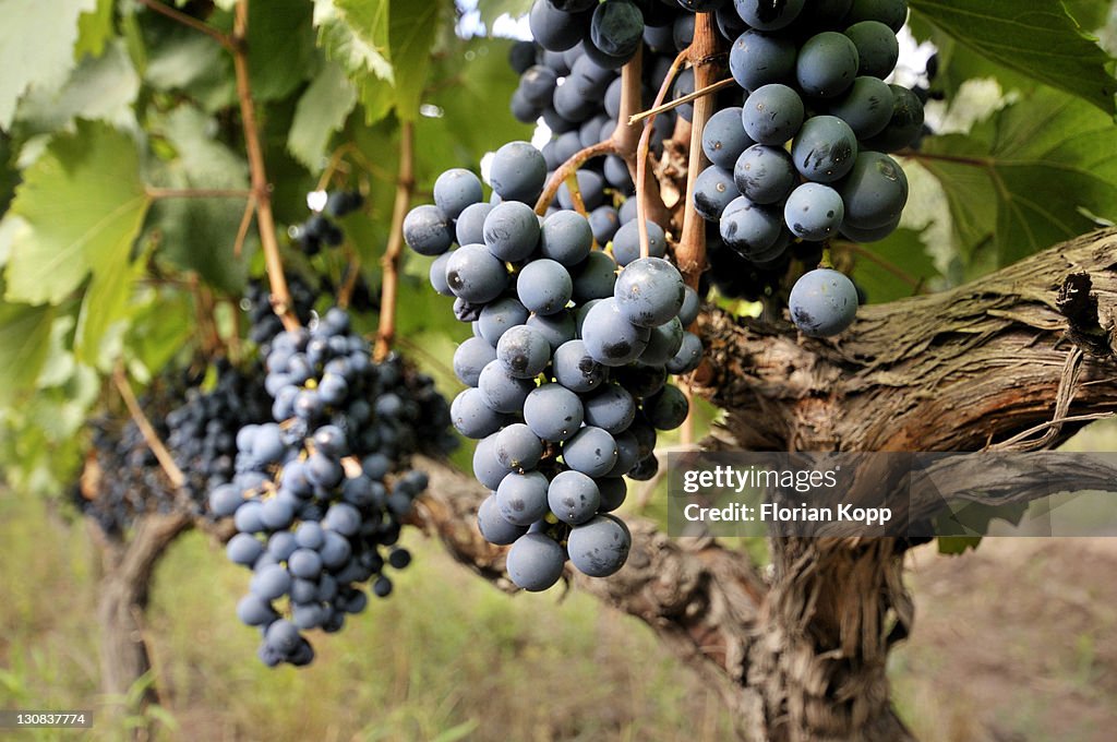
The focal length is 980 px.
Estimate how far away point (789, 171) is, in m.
0.248
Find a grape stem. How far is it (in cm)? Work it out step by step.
Position in the image: (697, 155)
Endpoints: (691, 285), (706, 12)
Apparent size = sqrt((706 - 691)**2 + (285 - 12)**2) = 273 px
Physical size ~ 7.6 cm
Depth = focal length * physical size / apparent size = 980 * 7.6 / 273 = 27.3 cm
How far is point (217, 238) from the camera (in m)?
0.529
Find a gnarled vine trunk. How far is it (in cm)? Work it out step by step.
Position in the image: (130, 602)
Endpoints: (119, 709), (145, 515)
Apparent size = sqrt((145 - 119)**2 + (709 - 515)**2) = 196 px
Physical size ~ 18.4 cm
Depth = focal length * physical size / apparent size = 980 * 18.4 / 196 = 92.0 cm
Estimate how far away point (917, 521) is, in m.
0.348
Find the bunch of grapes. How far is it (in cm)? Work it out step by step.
Position in the image: (554, 363)
Endpoints: (514, 142), (595, 574)
Apparent size = sqrt((595 - 514)**2 + (574 - 142)**2) = 440 px
Physical size ~ 11.3 cm
Depth = focal length * physical size / apparent size = 980 * 11.3 / 440 = 25.2 cm
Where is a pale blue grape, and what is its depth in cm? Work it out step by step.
Position in the image: (874, 191)
Endpoints: (863, 229), (885, 154)
Apparent size = sqrt((885 - 863)**2 + (229 - 154)**2) = 78 px
Physical size ~ 2.0 cm
Depth = focal length * physical size / apparent size = 980 * 2.0 / 78 = 25.1 cm
